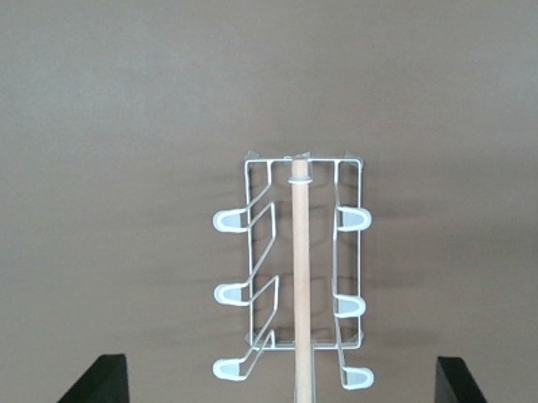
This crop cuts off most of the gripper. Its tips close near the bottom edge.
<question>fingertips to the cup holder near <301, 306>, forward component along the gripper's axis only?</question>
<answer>27.9 centimetres</answer>
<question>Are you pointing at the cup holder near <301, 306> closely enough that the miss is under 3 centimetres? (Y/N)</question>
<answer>N</answer>
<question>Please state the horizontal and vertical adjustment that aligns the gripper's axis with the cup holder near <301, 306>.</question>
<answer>0.1 centimetres to the left, 6.2 centimetres down</answer>
